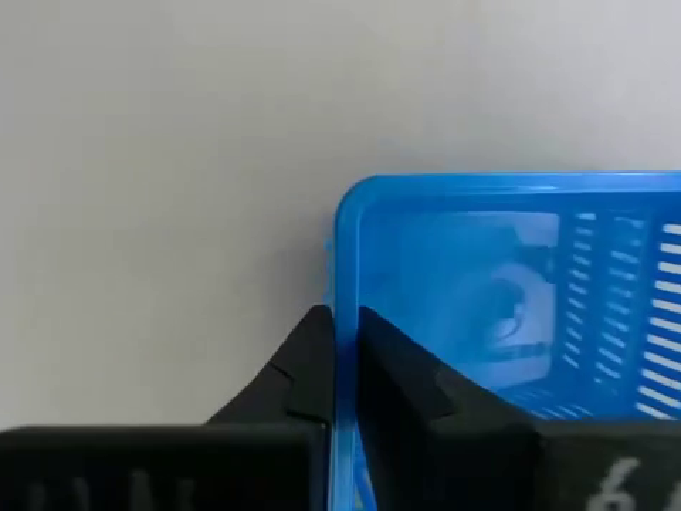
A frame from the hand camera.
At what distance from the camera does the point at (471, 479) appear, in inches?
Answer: Approximately 2 inches.
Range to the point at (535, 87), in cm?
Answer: 17 centimeters.
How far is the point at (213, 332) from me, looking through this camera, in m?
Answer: Maybe 0.16 meters.
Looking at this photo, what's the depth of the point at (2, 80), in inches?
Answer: It's 5 inches away.
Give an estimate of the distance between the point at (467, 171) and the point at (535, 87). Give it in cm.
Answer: Somewhere around 4 centimeters.
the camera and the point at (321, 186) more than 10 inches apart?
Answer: No.
